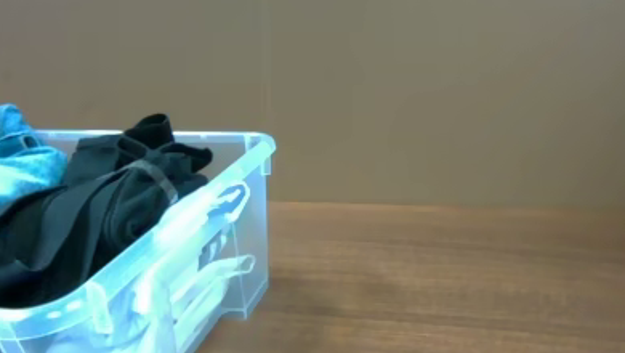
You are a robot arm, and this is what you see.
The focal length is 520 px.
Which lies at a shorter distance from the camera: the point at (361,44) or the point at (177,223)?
The point at (177,223) is closer.
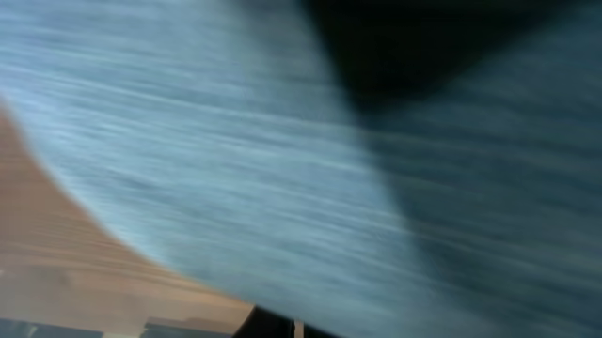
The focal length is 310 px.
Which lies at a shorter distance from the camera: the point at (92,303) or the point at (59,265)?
The point at (59,265) is closer.
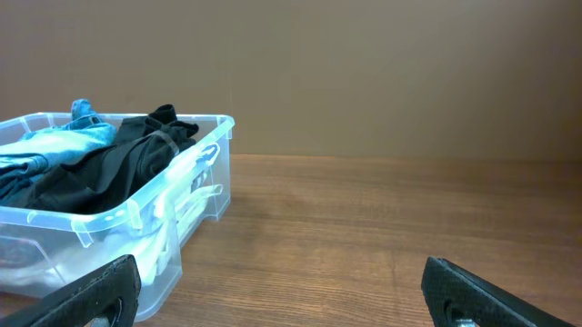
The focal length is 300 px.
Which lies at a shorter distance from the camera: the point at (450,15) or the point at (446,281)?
The point at (446,281) is closer.
